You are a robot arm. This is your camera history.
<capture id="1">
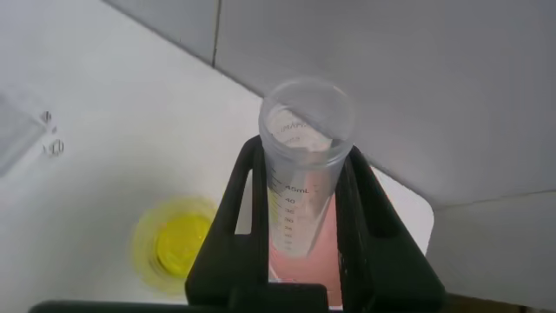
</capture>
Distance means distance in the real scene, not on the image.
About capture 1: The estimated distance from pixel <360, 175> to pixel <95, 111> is 0.341 metres.
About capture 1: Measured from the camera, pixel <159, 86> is 0.361 metres away.
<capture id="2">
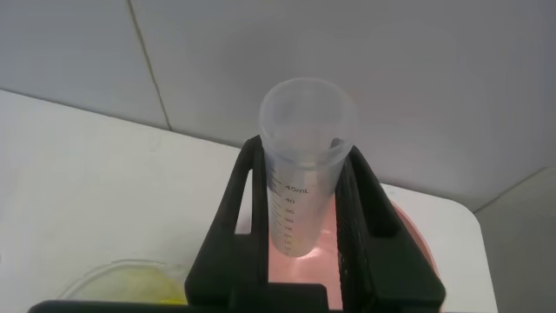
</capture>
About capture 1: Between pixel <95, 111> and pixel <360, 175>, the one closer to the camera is pixel <360, 175>.
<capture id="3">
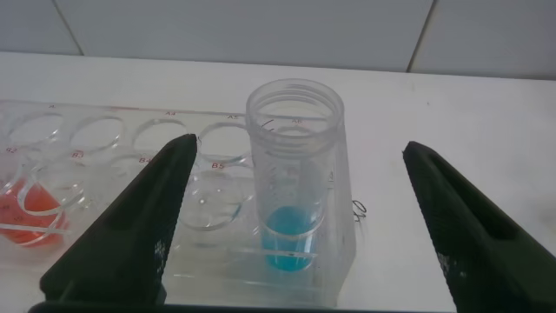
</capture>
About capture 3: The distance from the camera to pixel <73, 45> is 0.340 metres.
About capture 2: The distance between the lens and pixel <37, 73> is 0.334 metres.
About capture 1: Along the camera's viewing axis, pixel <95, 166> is 0.314 metres out.
